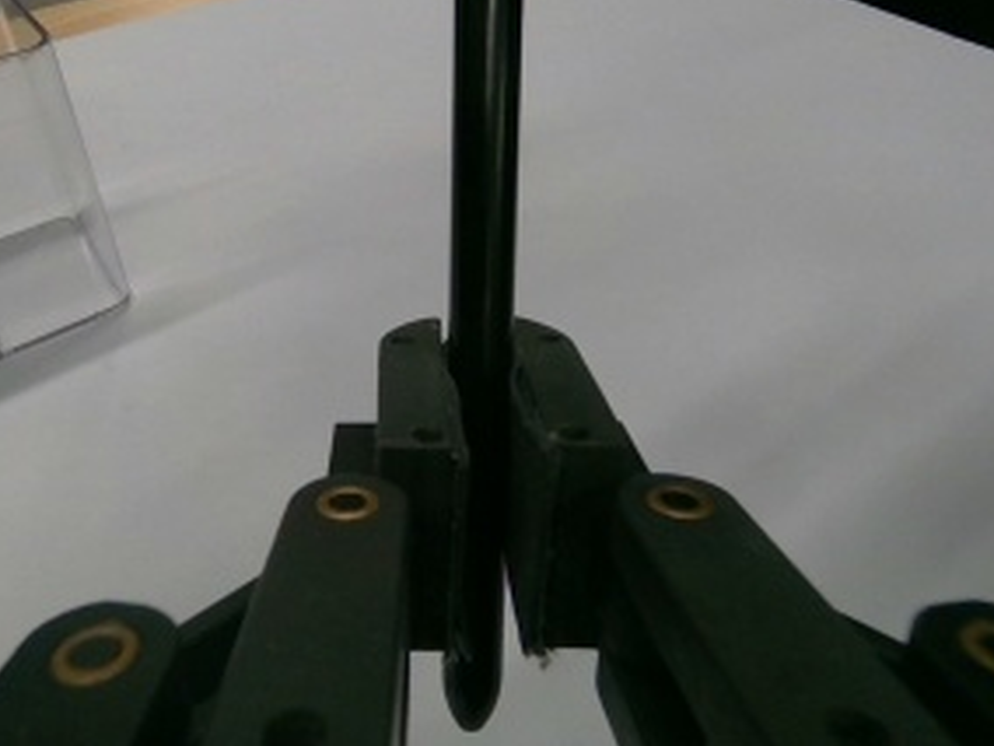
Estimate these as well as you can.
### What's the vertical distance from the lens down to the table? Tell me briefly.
The camera is at 17 centimetres.

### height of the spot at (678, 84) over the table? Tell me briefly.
Its height is 0 centimetres.

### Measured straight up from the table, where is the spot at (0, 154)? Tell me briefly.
Its height is 6 centimetres.

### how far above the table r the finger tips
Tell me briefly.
The tips are 8 centimetres up.

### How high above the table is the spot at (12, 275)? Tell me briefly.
It's 3 centimetres up.

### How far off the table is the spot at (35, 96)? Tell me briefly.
Its height is 7 centimetres.

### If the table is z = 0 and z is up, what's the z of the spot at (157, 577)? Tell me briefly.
Its height is 0 centimetres.

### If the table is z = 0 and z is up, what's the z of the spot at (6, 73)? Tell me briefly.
Its height is 8 centimetres.

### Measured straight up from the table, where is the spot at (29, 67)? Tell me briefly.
Its height is 8 centimetres.

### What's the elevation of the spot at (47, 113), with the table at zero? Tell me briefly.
It's 7 centimetres up.

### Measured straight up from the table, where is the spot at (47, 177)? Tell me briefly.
It's 5 centimetres up.

